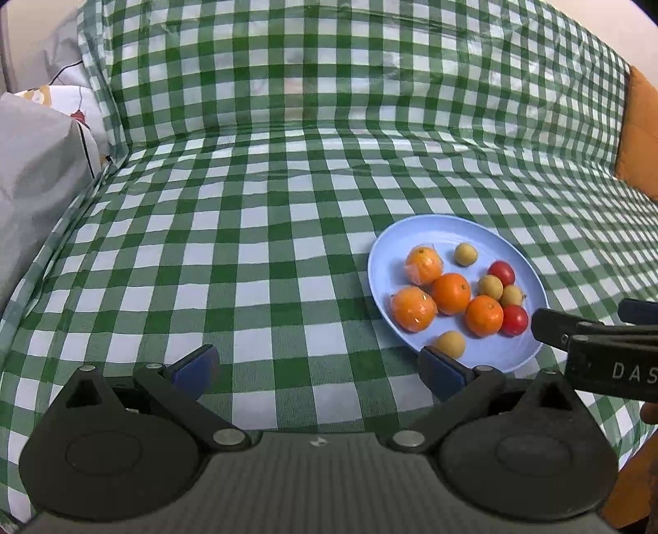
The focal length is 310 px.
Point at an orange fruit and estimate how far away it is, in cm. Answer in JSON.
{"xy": [412, 307], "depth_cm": 24.6}
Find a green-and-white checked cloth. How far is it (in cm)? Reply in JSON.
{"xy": [272, 132], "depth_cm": 51.1}
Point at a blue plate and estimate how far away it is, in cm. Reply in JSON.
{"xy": [499, 351], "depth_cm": 24.5}
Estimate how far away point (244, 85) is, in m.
0.458
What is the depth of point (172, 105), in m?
0.449
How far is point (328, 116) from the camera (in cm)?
52.1
